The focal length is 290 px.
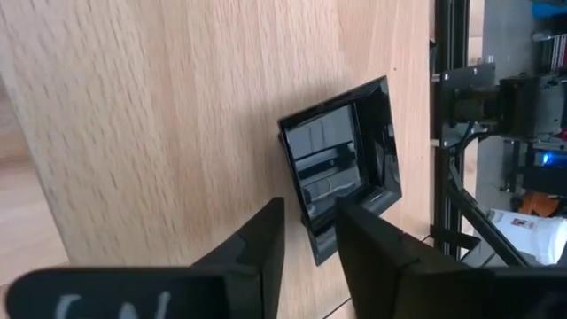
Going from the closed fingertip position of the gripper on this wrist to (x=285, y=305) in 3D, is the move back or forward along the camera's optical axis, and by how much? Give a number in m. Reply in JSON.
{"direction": "forward", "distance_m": 0.022}

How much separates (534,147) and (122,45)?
437.6cm

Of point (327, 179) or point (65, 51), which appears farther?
point (327, 179)

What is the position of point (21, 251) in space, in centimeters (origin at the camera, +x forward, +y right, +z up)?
(18.6, -17.3, -5.8)

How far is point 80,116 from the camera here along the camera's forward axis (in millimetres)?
77

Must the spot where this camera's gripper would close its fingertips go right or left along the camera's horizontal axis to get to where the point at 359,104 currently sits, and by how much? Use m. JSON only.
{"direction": "right", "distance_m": 0.021}

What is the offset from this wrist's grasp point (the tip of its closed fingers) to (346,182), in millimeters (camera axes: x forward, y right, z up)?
(15, 16, 11)

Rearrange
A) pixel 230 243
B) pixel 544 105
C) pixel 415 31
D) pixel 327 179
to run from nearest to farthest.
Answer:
pixel 230 243 < pixel 327 179 < pixel 415 31 < pixel 544 105

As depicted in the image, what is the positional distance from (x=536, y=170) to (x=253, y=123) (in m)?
4.320

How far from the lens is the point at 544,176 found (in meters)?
3.244

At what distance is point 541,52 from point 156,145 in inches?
177.75

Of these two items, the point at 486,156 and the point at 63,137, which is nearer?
the point at 63,137

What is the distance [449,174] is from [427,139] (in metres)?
0.367

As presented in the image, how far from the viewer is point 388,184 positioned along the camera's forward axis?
134 mm

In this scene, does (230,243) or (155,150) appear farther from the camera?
(155,150)

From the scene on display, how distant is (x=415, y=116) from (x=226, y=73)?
0.419 ft

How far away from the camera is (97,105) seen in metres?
0.079

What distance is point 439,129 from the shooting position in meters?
0.471

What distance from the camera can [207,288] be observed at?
34mm

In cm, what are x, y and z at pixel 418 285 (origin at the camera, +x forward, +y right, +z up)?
(5.2, 2.4, -2.2)

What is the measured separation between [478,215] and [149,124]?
54.7 centimetres

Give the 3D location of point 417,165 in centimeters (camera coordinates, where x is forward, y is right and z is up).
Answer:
(18.7, 8.6, -0.2)

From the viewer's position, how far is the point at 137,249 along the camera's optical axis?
9.0 cm

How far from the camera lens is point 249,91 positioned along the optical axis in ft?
0.351

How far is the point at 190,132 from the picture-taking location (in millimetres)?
95

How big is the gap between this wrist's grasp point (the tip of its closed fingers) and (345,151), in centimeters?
3.1

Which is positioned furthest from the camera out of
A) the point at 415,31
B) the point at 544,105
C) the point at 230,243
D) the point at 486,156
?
the point at 486,156
